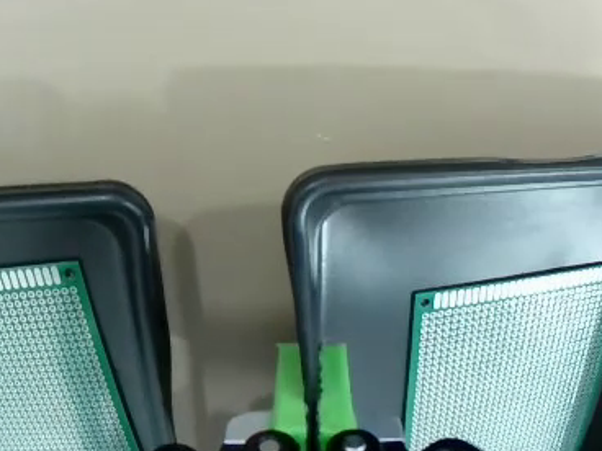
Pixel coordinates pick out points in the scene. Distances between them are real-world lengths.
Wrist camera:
Prompt: Point (424, 214) to point (143, 218), how far?
Response: 78 mm.

Prompt: What's the depth to point (143, 218)?
Response: 116 mm.

Prompt: Say the depth of point (64, 157).
Response: 140 mm.

